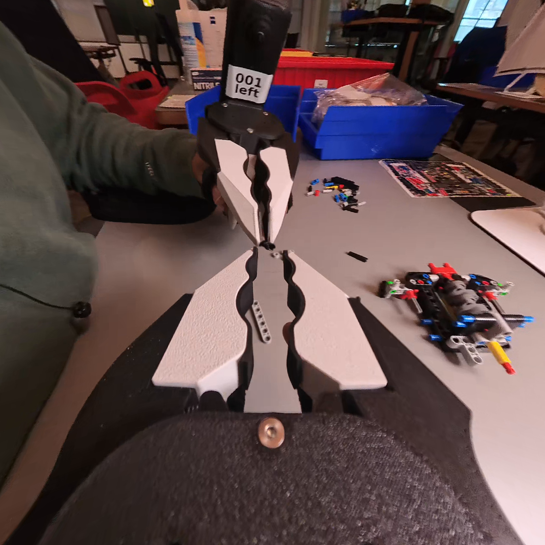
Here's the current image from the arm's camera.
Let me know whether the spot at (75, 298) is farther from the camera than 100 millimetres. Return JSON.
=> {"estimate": true}
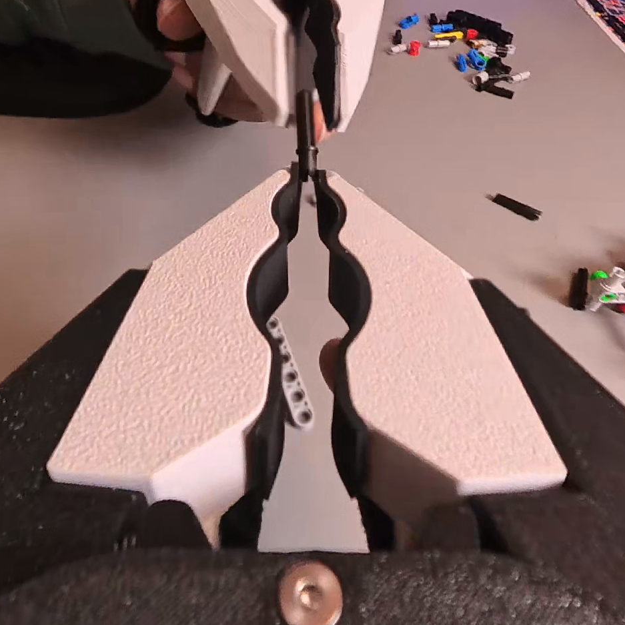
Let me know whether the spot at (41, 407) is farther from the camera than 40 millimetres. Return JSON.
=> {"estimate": true}
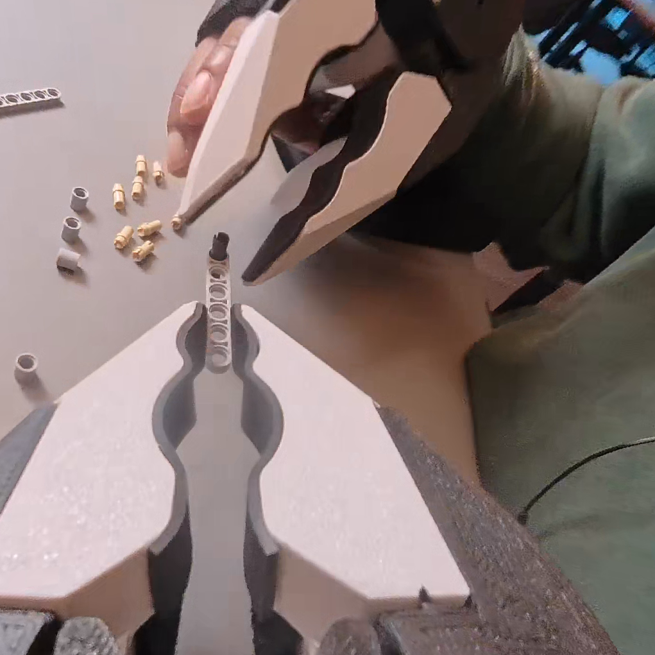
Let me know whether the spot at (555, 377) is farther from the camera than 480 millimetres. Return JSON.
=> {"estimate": false}
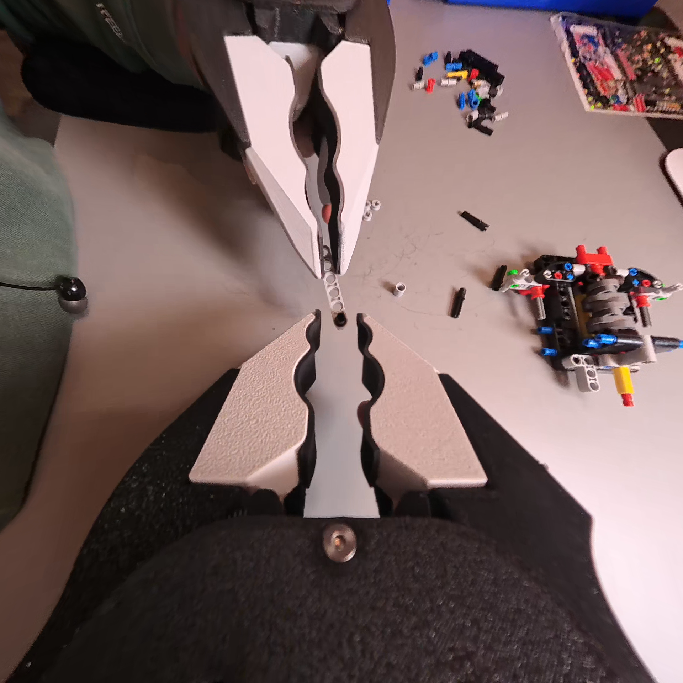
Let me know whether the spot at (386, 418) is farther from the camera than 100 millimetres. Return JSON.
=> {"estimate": false}
